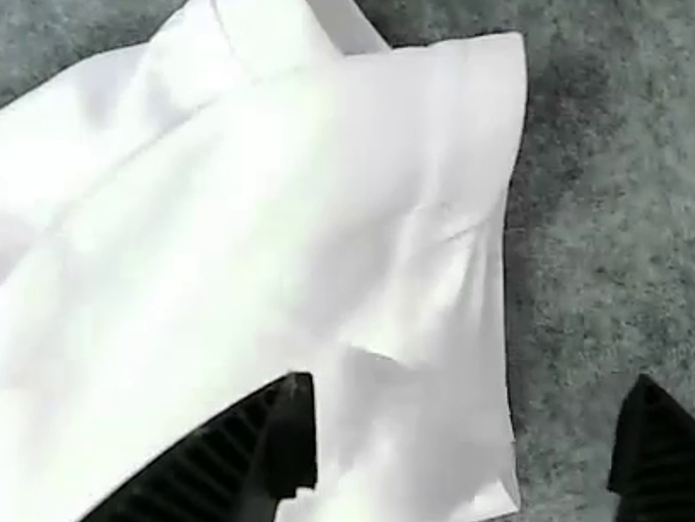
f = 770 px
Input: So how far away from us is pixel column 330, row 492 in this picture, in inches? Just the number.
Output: 8.1
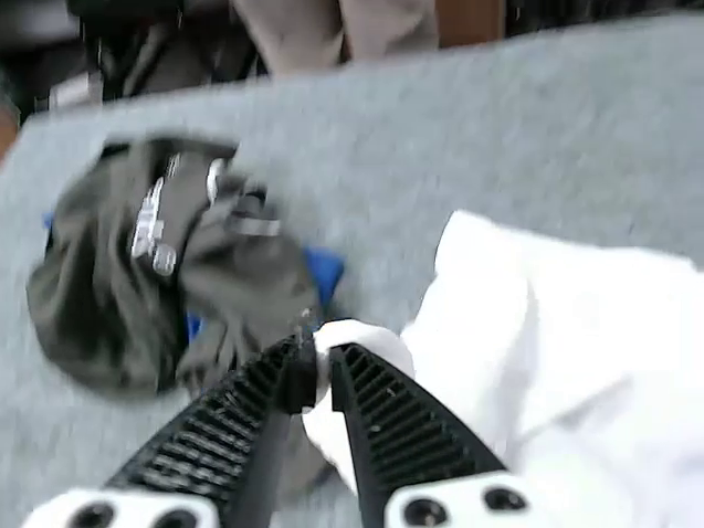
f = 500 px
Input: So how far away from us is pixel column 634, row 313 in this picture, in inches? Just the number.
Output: 10.8
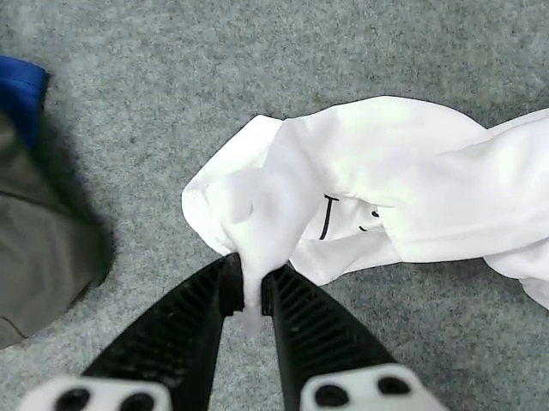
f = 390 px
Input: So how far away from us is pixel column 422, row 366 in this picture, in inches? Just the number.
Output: 9.1
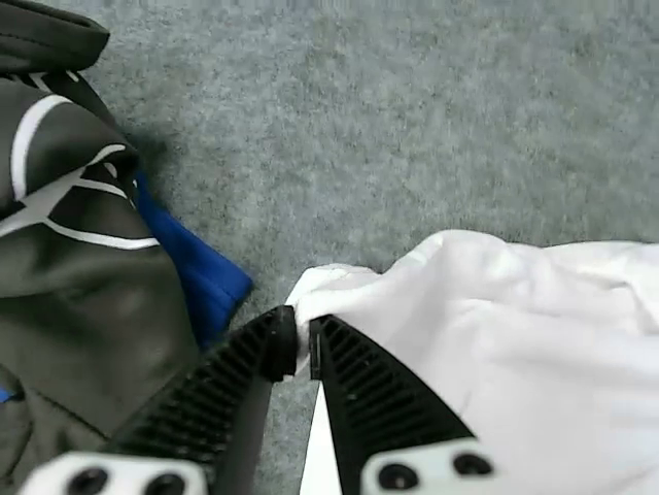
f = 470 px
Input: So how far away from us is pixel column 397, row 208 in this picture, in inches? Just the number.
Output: 8.8
